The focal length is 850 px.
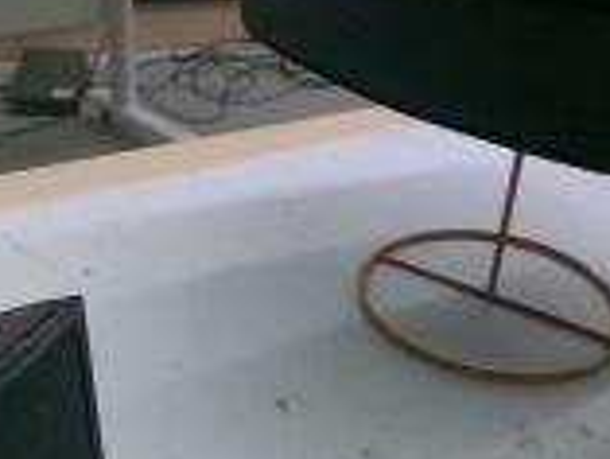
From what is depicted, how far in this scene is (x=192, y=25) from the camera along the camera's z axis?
3033mm

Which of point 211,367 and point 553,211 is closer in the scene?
point 211,367

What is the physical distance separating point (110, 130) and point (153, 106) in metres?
0.247

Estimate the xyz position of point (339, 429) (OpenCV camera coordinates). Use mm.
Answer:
(17, 93, 386)

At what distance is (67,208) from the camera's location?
1.844 feet

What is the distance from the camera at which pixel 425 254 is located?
53.4 cm

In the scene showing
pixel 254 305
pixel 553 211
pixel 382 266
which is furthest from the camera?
pixel 553 211

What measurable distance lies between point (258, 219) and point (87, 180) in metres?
0.129

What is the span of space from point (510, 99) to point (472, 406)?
166mm

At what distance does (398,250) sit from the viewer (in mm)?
535

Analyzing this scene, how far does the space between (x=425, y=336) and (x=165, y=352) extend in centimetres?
13.6

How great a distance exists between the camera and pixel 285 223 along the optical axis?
56.0 cm

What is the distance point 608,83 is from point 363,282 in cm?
21.9

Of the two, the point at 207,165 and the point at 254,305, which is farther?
the point at 207,165

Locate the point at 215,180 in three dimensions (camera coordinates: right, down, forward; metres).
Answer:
(-0.061, -0.033, 0.612)

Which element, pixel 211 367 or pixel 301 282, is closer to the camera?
pixel 211 367

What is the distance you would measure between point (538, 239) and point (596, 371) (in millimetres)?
148

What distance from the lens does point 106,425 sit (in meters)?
0.384

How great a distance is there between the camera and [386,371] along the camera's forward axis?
425 mm

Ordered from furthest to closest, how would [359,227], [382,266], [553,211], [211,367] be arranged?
[553,211], [359,227], [382,266], [211,367]

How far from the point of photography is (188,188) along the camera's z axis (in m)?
0.597

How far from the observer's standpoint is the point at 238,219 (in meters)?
0.563

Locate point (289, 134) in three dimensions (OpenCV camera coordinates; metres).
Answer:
(-0.010, -0.076, 0.701)
